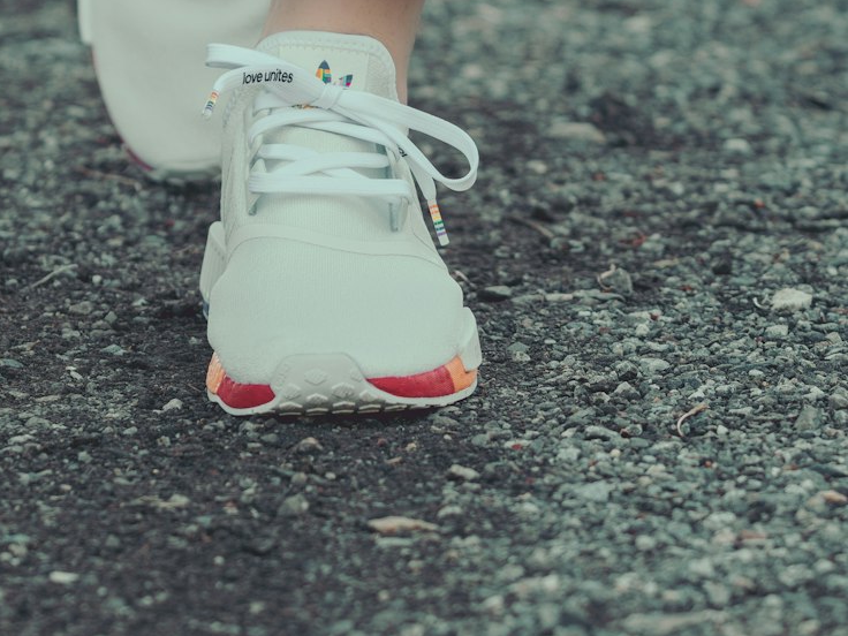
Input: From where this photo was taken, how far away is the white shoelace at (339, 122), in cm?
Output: Roughly 114.3 cm from the viewpoint.
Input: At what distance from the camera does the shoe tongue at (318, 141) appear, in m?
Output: That's 1.144 m.
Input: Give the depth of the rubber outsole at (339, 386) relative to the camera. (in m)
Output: Close to 1.087 m.
